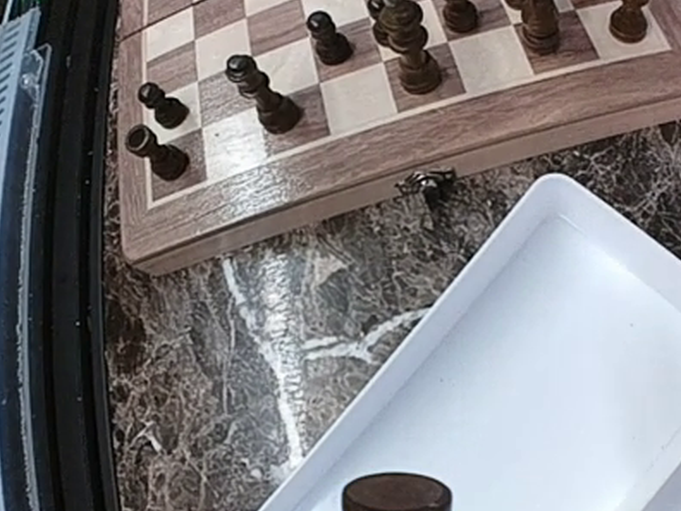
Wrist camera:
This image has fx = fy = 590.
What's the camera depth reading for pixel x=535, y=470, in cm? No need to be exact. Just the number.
21
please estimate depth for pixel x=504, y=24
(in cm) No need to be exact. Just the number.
25
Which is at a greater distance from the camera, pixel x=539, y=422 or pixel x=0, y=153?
pixel x=0, y=153
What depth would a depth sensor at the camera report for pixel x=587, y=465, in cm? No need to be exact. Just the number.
20
